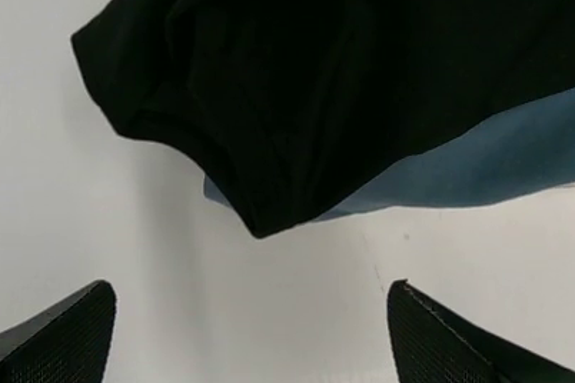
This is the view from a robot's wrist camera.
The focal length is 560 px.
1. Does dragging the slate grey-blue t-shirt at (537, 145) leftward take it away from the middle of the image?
no
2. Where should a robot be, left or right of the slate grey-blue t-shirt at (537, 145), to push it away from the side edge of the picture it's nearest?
right
